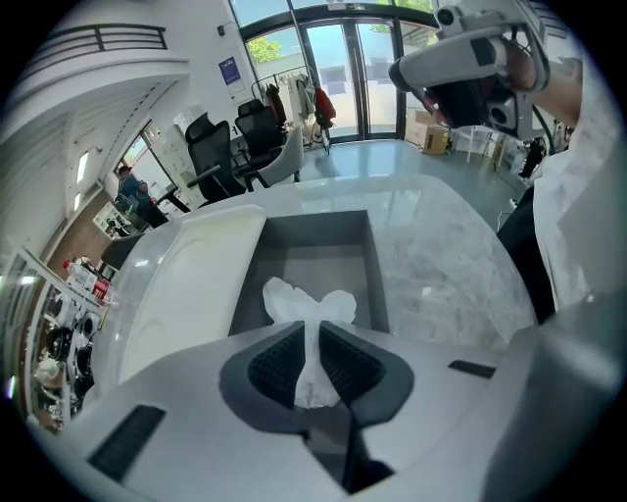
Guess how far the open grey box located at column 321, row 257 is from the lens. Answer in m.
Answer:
0.182 meters
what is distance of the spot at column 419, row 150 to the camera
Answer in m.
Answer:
1.896 meters
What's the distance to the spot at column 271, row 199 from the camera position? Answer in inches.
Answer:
12.3 inches
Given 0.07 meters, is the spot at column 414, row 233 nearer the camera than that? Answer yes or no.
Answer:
no
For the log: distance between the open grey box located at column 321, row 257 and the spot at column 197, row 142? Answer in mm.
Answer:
1429 millimeters
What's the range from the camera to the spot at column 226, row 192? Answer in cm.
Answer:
82.6 centimeters
